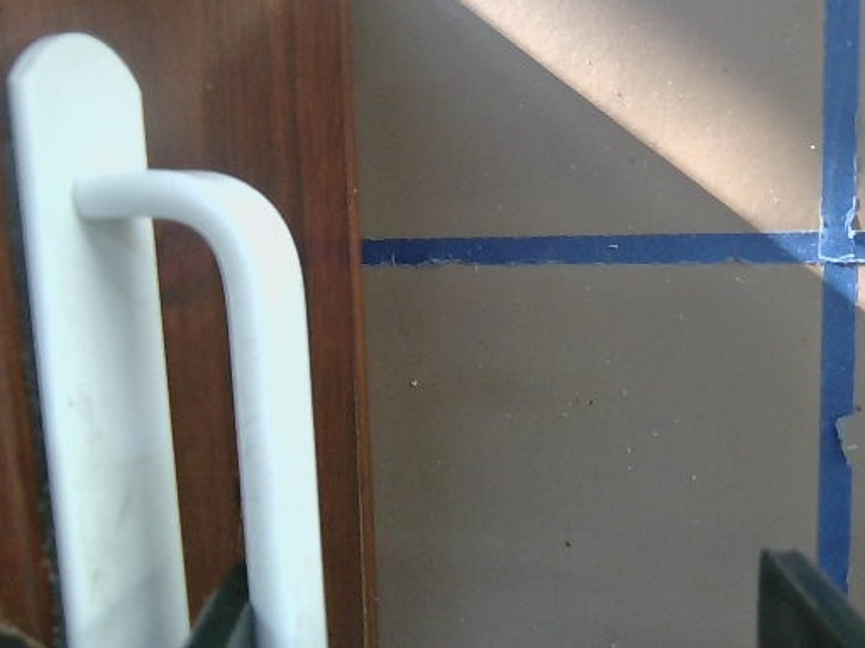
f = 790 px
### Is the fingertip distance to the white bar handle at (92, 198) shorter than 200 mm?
yep

